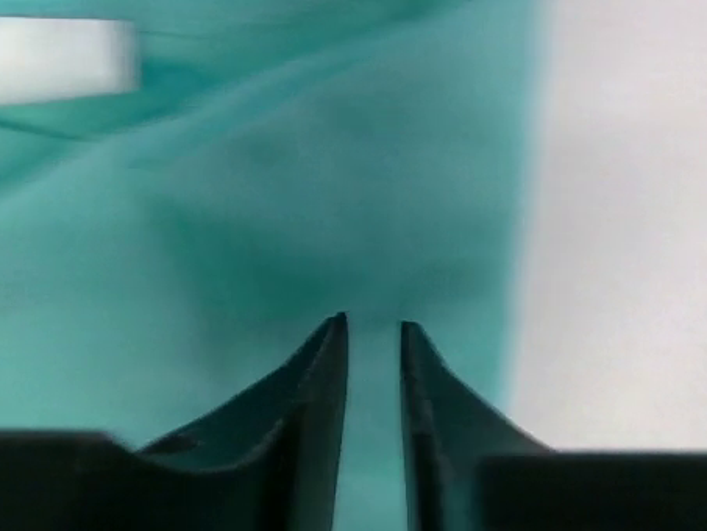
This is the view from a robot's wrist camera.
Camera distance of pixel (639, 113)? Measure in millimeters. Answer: Close to 172 mm.
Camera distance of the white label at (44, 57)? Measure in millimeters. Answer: Close to 131 mm.
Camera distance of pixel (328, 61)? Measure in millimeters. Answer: Close to 151 mm.
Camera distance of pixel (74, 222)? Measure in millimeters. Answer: Close to 154 mm.
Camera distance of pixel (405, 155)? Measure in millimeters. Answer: Close to 163 mm.
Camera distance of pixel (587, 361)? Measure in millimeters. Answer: Close to 204 mm.
